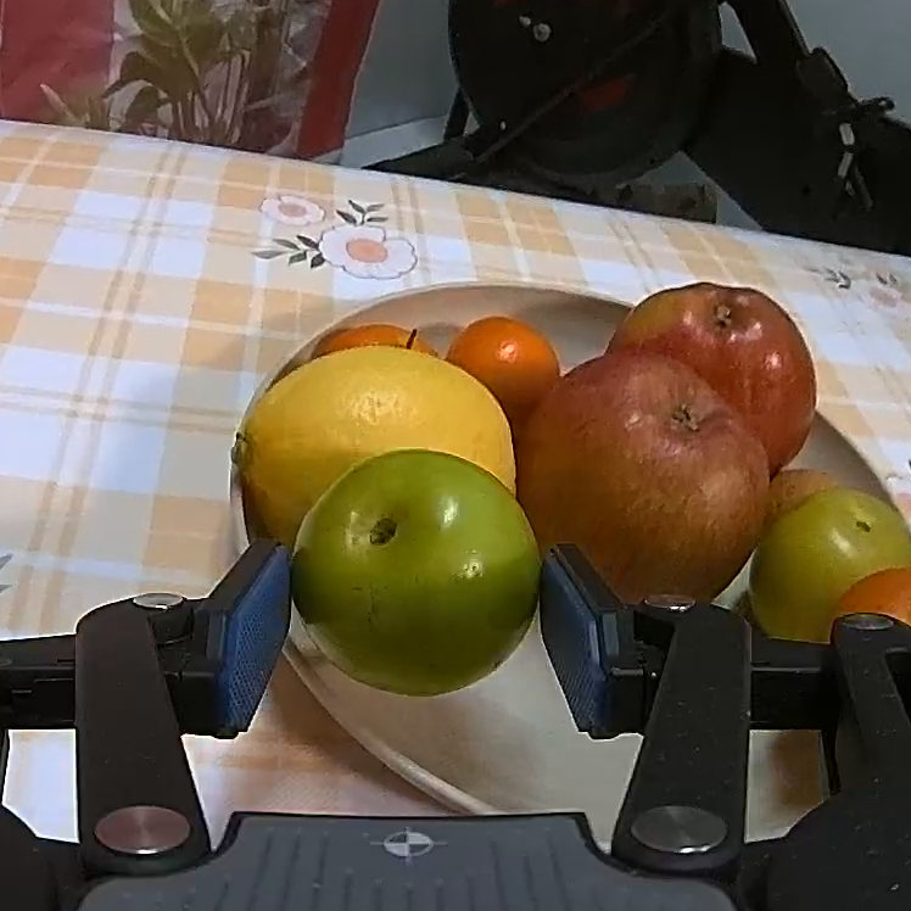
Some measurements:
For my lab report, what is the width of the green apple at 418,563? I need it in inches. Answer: 1.6 in
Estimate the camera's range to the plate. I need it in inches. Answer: 7.6 in
